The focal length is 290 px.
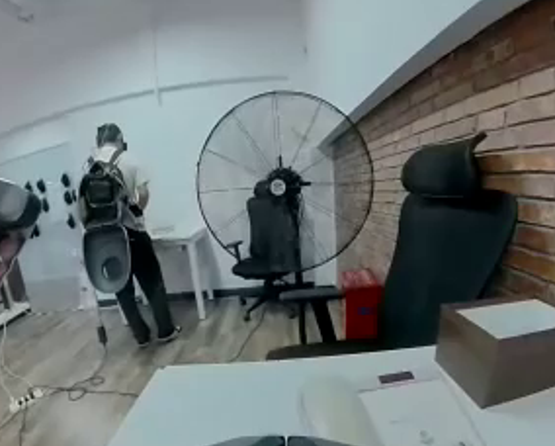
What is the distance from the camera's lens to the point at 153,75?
9.304 feet

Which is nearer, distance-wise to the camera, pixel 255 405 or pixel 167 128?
pixel 255 405

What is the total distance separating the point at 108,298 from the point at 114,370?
1.53 meters

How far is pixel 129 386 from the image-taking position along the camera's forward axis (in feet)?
4.98

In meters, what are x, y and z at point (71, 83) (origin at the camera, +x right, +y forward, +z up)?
(-2.145, 2.823, 1.581)

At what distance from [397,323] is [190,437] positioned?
2.583ft

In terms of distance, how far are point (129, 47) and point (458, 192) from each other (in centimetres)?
332.9

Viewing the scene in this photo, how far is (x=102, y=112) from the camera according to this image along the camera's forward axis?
2.87 metres

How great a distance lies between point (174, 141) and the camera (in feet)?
9.51

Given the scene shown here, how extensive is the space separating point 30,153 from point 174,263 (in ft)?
7.13

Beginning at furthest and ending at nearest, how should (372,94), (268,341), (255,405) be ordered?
(268,341) → (372,94) → (255,405)

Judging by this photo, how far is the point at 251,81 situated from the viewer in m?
2.86

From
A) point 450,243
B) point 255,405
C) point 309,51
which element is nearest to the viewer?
point 255,405

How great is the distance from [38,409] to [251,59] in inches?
129.14

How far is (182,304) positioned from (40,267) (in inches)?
77.30

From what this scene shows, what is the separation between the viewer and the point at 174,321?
8.091ft

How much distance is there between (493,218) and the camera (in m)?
0.60

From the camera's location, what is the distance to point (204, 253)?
114.79 inches

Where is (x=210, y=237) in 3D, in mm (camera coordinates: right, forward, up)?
(-661, 2911, -132)

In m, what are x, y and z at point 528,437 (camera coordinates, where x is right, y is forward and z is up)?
(0.289, 0.214, -0.223)

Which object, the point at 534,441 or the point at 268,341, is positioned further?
the point at 268,341

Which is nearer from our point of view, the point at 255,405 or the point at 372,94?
the point at 255,405

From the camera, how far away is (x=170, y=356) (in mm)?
1857
